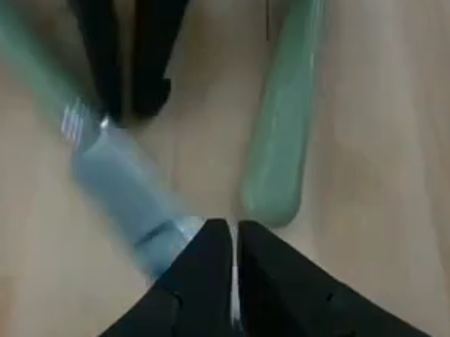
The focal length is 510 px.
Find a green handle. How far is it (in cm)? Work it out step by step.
Location: (275, 163)
Endpoints: (261, 101), (313, 108)
Size in the image = √((313 - 261)² + (108 - 101)²) = 52 px
Physical size ≈ 1.8 cm
Distance from the camera = focal length × physical size / size in the image = 510 × 1.8 / 52 = 17.7 cm
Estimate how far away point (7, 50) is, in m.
0.170
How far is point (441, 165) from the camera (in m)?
0.181
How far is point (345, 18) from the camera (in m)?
0.201
